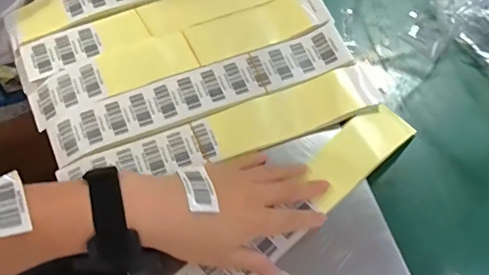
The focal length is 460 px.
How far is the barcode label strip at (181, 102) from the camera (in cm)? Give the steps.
Edge pixels: (53, 144), (342, 40)
Physical size ≈ 31.4 cm
Size in pixels = sqrt((342 - 53)^2 + (144 - 40)^2) = 307 px
Depth = focal length * physical size / size in pixels = 460 * 31.4 / 307 = 47.0 cm
